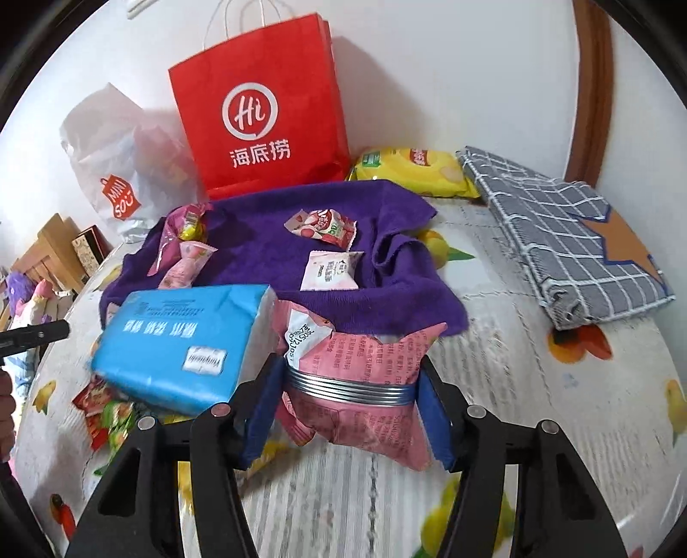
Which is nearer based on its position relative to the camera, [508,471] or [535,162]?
[508,471]

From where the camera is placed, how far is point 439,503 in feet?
0.35

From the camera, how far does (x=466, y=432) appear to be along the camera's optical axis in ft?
0.21

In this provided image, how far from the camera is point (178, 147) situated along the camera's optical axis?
13.35 inches

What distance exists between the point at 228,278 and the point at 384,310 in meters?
0.17

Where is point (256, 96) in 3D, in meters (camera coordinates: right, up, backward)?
(-0.117, 0.248, -0.253)

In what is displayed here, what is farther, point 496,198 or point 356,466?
point 496,198

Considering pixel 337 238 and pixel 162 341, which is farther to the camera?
pixel 337 238

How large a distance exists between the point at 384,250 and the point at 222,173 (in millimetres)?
289

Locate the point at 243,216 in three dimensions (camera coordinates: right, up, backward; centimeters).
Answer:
(-15.1, 10.9, -34.9)

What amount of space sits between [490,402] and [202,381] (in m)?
0.17

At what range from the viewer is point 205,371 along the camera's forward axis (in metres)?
0.12

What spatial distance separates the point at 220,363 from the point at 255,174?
0.993ft

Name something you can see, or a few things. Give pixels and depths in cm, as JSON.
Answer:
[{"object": "purple towel", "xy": [266, 253], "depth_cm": 28.3}, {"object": "blue tissue pack", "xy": [180, 344], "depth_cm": 13.3}, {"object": "pink snack packet", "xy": [365, 378], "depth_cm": 9.3}, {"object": "white sachet", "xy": [331, 271], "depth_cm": 22.1}, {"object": "red paper bag", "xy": [258, 107], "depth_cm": 26.5}, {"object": "strawberry-print packet", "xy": [322, 228], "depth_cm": 26.4}]

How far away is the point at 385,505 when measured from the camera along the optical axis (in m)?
0.11

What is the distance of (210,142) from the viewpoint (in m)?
0.30

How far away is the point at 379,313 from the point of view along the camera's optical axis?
0.18m

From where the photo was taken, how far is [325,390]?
9.4 centimetres
